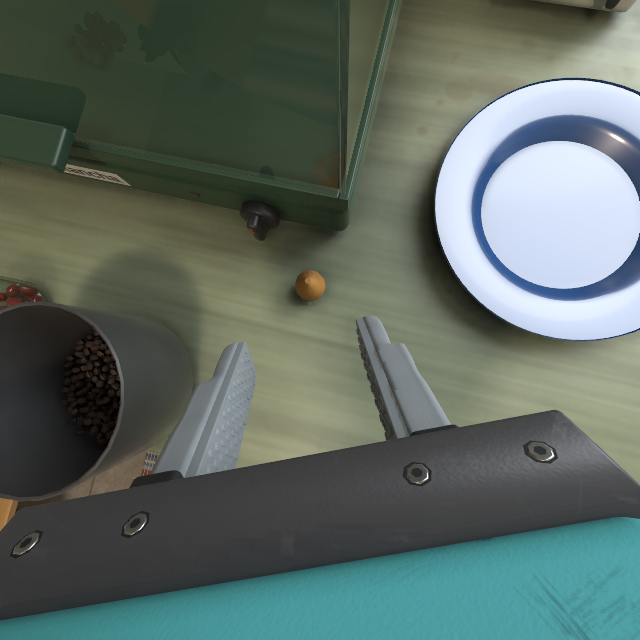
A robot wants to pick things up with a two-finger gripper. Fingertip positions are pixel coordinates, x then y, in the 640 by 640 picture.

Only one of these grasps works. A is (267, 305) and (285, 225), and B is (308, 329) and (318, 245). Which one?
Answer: B

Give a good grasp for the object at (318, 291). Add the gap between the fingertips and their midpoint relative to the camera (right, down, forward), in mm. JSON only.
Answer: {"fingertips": [[284, 300], [336, 273]], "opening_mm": 42, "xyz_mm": [-7, -24, 234]}

